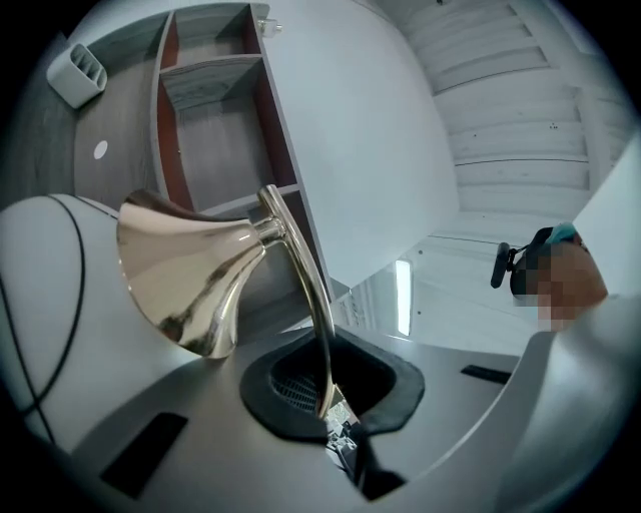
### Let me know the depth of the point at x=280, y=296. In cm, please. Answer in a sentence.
Along the camera's viewing axis, the point at x=280, y=296 is 41 centimetres out.

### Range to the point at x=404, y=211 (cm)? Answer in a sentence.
In this image, the depth of the point at x=404, y=211 is roughly 69 centimetres.

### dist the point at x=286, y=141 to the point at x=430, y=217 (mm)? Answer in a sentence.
The 3D distance between the point at x=286, y=141 and the point at x=430, y=217 comes to 988 millimetres.

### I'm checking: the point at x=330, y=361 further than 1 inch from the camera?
Yes

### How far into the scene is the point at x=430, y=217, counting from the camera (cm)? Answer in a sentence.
From where the picture was taken, the point at x=430, y=217 is about 85 centimetres away.

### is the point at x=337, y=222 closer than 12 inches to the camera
No

